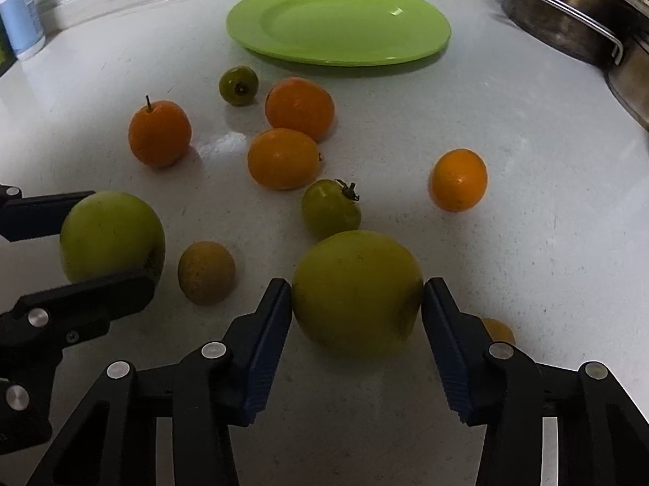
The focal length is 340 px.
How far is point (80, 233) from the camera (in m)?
0.091
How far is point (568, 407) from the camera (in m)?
0.056
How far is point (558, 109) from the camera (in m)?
0.270
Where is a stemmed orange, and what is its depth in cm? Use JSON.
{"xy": [158, 133], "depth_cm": 16.6}
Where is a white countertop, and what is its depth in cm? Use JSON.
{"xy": [572, 201], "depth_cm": 20.0}
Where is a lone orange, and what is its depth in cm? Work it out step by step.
Pixel: (458, 179)
Edges: (458, 148), (458, 212)
Size in pixels = 212 - 148 = 64 px
Physical size ~ 3.4 cm
Depth = focal length * physical size / size in pixels = 340 * 3.4 / 64 = 18.1 cm
